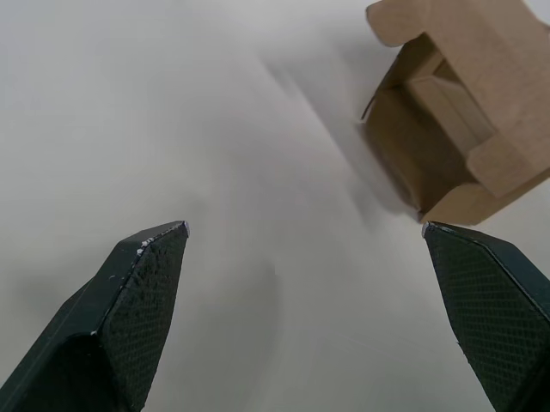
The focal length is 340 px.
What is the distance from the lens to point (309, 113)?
0.190 m

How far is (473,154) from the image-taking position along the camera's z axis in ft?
0.454

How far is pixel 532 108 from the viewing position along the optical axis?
0.133 meters

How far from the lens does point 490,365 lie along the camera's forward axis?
0.069 metres

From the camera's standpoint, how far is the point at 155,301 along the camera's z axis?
0.244 ft

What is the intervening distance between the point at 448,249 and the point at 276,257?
6.6 centimetres

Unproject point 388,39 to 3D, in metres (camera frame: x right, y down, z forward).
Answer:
(0.052, -0.077, 0.154)

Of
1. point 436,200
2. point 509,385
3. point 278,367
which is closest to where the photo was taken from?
point 509,385

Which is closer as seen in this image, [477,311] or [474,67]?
[477,311]

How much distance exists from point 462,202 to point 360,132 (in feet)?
0.237

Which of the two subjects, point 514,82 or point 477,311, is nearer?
point 477,311

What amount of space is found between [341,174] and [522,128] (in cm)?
7.7

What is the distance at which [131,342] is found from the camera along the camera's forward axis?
6.2cm

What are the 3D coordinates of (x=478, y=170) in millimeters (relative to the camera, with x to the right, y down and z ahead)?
(83, -14, 137)

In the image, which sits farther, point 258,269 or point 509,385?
point 258,269

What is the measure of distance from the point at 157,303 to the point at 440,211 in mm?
132

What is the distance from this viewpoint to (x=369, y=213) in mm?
165

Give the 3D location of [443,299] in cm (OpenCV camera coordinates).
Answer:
(4.5, 2.5, 9.0)

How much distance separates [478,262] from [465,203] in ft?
0.299

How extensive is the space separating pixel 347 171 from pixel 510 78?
0.259 feet

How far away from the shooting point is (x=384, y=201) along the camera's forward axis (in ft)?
0.570

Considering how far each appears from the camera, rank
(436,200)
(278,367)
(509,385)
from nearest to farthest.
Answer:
(509,385), (278,367), (436,200)

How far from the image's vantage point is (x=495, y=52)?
142mm
